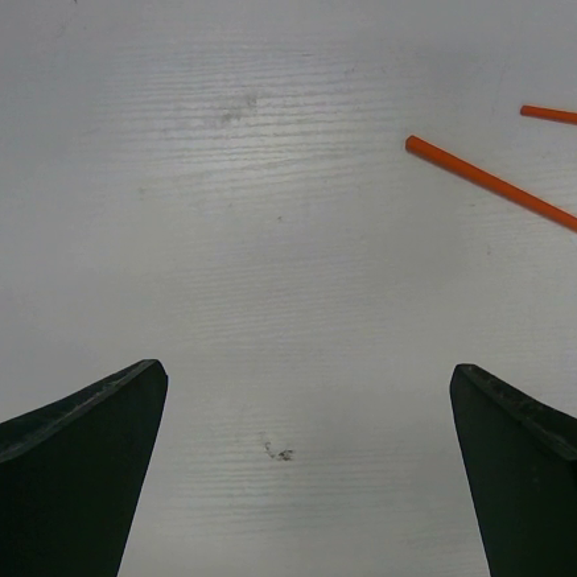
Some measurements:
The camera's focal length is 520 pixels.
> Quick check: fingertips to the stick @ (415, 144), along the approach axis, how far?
The forward distance from the fingertips along the gripper's pointing direction to the stick @ (415, 144) is 156 mm.
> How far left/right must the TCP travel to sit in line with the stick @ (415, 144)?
To line the gripper up with the stick @ (415, 144), it needs to move 51 mm to the right.
